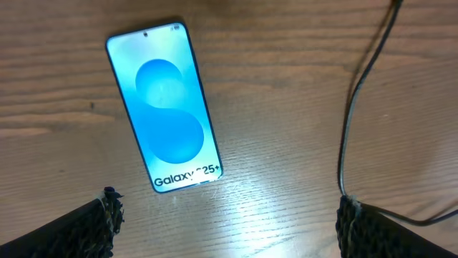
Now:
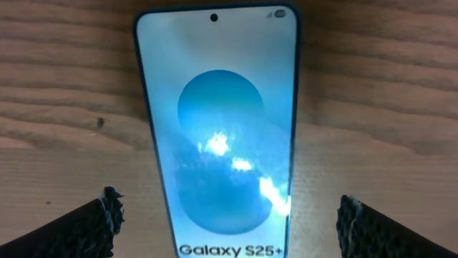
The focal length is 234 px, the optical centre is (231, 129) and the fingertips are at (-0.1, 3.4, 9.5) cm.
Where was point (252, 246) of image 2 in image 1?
[200, 168]
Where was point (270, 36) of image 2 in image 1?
[174, 39]
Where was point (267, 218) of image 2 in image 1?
[203, 145]
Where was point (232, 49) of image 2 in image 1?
[157, 48]
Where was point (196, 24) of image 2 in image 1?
[137, 39]
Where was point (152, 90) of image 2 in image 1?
[121, 80]
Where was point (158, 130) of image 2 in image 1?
[128, 103]
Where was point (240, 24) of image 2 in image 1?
[159, 35]
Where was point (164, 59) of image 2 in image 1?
[124, 59]
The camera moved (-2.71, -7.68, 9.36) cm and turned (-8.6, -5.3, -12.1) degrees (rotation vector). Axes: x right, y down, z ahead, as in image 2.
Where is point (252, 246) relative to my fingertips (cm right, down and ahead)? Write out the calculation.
Match in image 1: (200, 168)
Lens distortion: small
Without the rotation = (200, 168) rotated by (8.6, 5.3, 12.1) degrees = (218, 128)
Disparity in y = 128 - 246 = -118 px
Pixels from centre = 128 - 129 = -1 px
Depth = (focal length × move down - pixels from centre × move ahead) / disparity = (234 × (-7.68) - (-1) × 9.36) / (-118) = (-1797.12 - (-9.36)) / (-118) = -1787.76 / (-118) = 15.2 cm
Right of the camera = (x - centre x) × depth / focal length = (252 - 231) × 15.2 / 234 = 1.4 cm
Down from the camera = (y - centre y) × depth / focal length = (246 - 129) × 15.2 / 234 = 7.6 cm
From the fingertips = (right, down, depth) - fingertips = (1.4, 7.6, 15.2) - (-0.1, 3.4, 9.5) = (1.5, 4.2, 5.7) cm
Would closing now pinch that exact spot? no
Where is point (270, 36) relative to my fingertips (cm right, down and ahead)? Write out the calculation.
Match in image 1: (174, 39)
Lens distortion: small
Without the rotation = (174, 39) rotated by (8.6, 5.3, 12.1) degrees = (218, -11)
Disparity in x = 218 - 270 = -52 px
Pixels from centre = 218 - 231 = -13 px
Depth = (focal length × move right - pixels from centre × move ahead) / disparity = (234 × (-2.71) - (-13) × 9.36) / (-52) = (-634.14 - (-121.68)) / (-52) = -512.46 / (-52) = 9.9 cm
Right of the camera = (x - centre x) × depth / focal length = (270 - 231) × 9.9 / 234 = 1.7 cm
Down from the camera = (y - centre y) × depth / focal length = (36 - 129) × 9.9 / 234 = -3.9 cm
From the fingertips = (right, down, depth) - fingertips = (1.7, -3.9, 9.9) - (-0.1, 3.4, 9.5) = (1.8, -7.3, 0.4) cm
Would closing now pinch that exact spot? no
